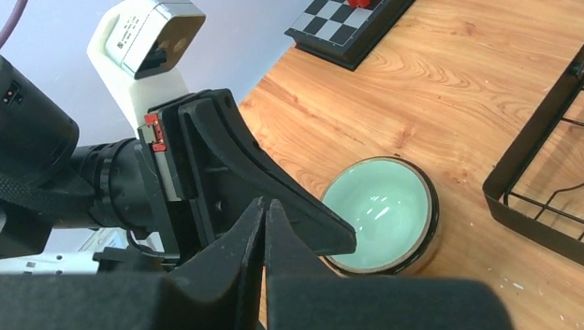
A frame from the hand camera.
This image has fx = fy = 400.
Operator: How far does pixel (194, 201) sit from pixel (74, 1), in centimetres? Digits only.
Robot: 50.4
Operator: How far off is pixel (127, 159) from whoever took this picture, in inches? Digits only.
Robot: 9.2
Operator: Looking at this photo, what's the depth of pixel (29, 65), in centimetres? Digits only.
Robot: 57.1
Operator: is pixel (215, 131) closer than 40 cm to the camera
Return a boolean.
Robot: true
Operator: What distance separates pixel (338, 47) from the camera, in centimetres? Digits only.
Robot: 60.3
